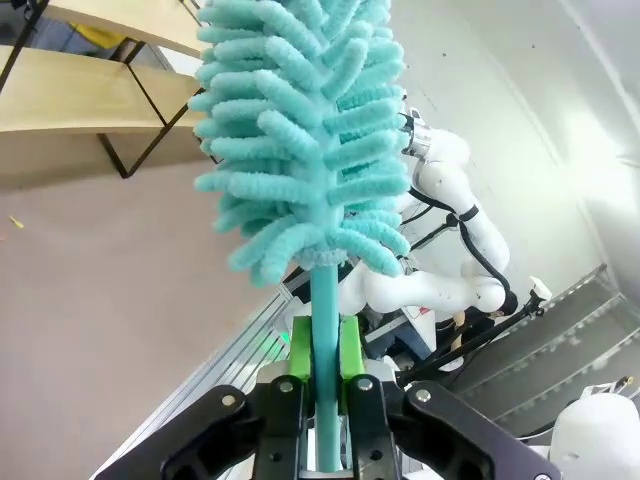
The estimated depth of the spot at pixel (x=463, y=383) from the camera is 141 in.
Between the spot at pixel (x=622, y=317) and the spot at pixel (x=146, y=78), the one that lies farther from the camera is the spot at pixel (x=622, y=317).
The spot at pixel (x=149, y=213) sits 28 in from the camera.
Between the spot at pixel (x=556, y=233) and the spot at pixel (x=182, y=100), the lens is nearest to the spot at pixel (x=182, y=100).
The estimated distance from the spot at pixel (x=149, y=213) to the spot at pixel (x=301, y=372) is 28 in.
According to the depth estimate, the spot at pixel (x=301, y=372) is 4 in from the camera.
